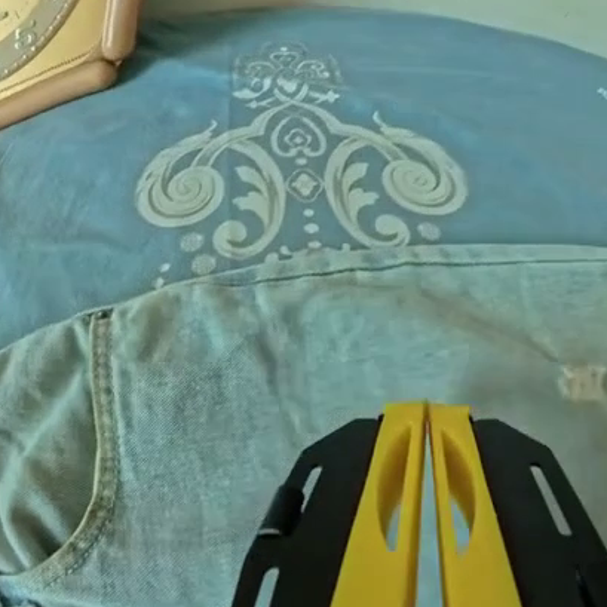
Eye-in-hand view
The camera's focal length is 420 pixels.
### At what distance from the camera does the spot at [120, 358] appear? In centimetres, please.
19.1 cm from the camera.

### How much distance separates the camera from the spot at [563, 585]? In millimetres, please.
I'd estimate 50 mm.

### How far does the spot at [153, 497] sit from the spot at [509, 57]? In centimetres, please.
It's about 51.9 cm.

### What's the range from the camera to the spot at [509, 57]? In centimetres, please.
Close to 40.4 cm.

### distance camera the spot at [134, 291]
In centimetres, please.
24.6 cm from the camera.

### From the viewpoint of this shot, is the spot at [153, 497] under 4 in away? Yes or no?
No

